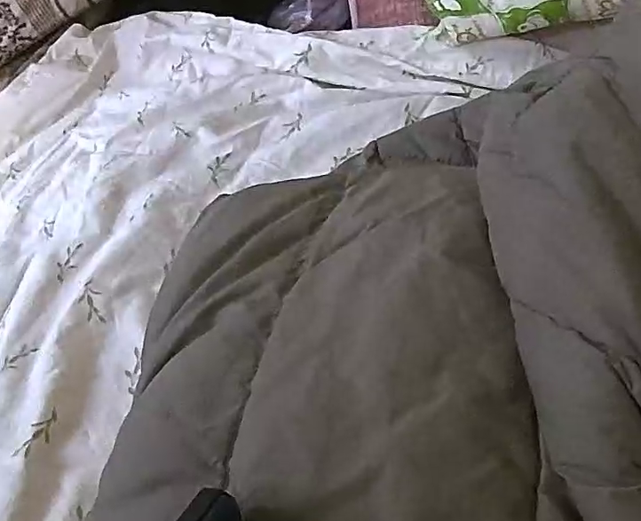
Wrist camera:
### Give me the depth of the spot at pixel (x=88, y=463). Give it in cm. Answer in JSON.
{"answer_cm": 19.2}

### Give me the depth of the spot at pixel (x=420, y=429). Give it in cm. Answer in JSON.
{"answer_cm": 10.6}

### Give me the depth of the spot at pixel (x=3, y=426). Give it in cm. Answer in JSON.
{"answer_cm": 20.8}

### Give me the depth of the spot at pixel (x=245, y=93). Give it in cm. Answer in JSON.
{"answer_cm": 37.0}

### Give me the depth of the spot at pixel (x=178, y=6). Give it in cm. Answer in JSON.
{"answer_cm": 44.2}

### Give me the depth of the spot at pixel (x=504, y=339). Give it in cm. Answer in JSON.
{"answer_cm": 11.5}

